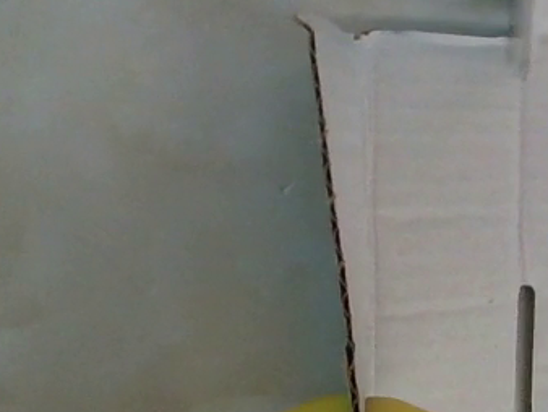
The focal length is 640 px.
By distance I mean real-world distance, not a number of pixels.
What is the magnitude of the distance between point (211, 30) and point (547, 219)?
6.8cm

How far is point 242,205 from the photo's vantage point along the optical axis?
0.107 meters

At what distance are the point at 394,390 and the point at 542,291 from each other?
0.033 meters

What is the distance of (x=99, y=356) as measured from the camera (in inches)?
4.17

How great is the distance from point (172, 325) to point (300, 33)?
5.2cm

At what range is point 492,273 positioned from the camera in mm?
113

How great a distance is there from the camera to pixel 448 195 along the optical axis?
11.0 centimetres

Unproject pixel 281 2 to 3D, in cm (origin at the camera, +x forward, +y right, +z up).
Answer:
(10.5, 0.1, 3.4)

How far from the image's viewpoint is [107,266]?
4.14 inches

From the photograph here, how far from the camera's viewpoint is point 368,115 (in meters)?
0.108

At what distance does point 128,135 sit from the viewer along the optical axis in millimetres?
104

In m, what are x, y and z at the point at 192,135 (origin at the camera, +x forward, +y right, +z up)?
(0.105, -0.013, 0.011)

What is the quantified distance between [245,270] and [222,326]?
1.0cm

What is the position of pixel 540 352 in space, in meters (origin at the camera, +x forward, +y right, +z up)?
(0.115, 0.050, -0.028)

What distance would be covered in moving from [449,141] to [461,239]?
0.017 m

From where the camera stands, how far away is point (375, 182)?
10.9cm

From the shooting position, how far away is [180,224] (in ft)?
0.348
